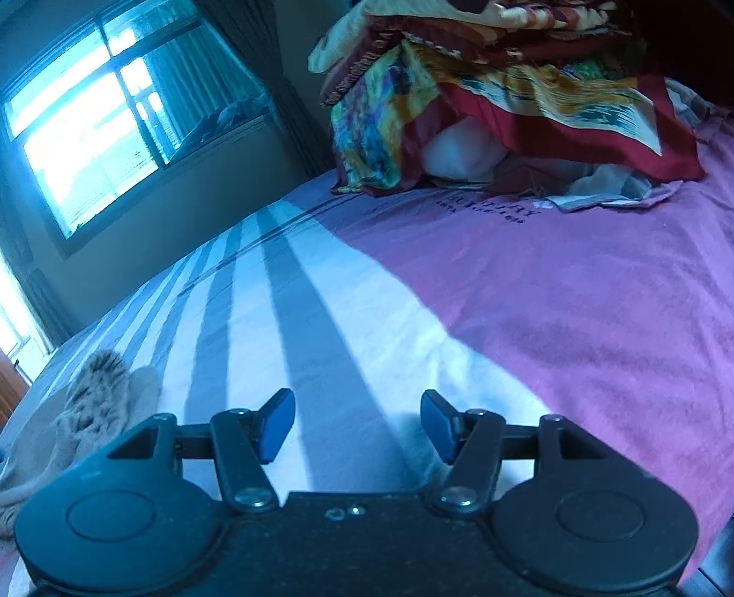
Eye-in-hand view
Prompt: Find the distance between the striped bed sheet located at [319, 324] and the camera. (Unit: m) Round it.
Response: 0.26 m

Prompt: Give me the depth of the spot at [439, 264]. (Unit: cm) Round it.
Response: 28 cm

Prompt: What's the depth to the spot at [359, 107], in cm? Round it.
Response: 58 cm

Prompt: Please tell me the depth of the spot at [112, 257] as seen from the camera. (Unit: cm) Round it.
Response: 158 cm

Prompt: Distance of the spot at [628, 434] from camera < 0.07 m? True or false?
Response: false

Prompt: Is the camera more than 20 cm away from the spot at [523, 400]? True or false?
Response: false

